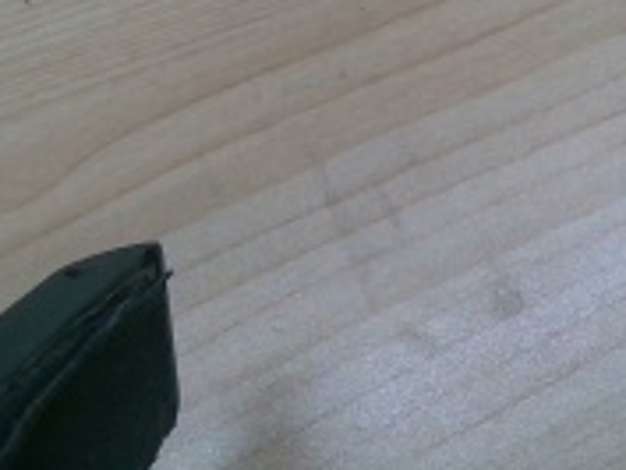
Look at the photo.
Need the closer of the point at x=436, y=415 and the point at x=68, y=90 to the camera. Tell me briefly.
The point at x=436, y=415, by the look of it.

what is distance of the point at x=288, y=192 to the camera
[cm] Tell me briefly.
About 14.4 cm from the camera.

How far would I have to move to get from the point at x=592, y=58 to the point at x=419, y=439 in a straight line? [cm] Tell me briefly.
My estimate is 7.9 cm.

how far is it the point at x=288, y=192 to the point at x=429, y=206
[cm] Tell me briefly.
Straight line: 2.6 cm.

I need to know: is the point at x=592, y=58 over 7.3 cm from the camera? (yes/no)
yes

